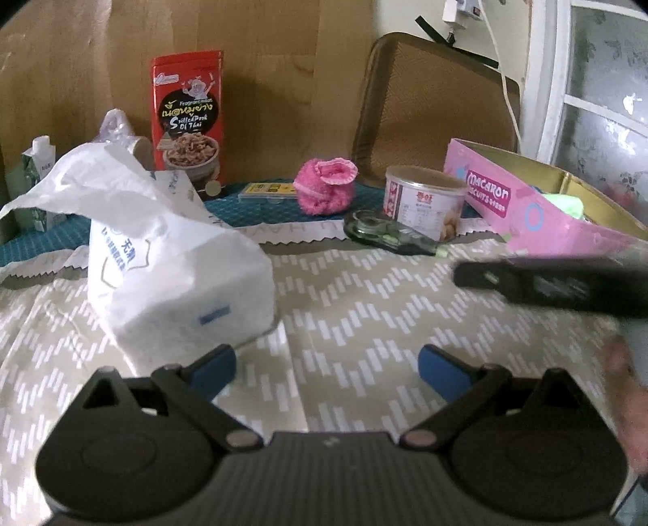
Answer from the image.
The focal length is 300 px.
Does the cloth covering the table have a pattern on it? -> Yes, it has a pattern of short white dashes on a beige background.
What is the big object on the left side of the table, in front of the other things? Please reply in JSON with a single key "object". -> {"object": "crumpled white bag"}
Where along the depth axis is the point seen at (178, 275), counting from the camera? Report lengths in cm. -> 11.7 centimeters
Does the gap between the lens and the fluffy pink puff seen at (326, 191) exceed 50 centimeters? Answer yes or no. -> no
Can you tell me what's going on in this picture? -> A dark gripper reaches over a table with a patterned cloth, where a crumpled white bag, a red food packet, a round tub, a pink tin and other small items are set out near a wooden panel.
